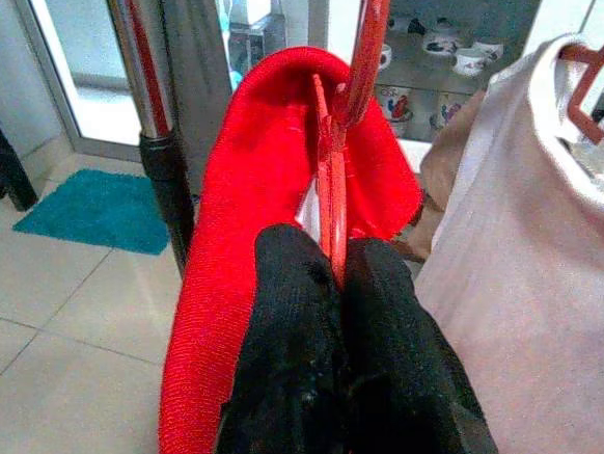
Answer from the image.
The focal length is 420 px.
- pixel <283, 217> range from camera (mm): 154
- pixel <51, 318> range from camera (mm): 1067
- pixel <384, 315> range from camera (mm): 68
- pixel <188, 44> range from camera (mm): 1035
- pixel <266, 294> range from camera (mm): 69
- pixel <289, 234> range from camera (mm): 83
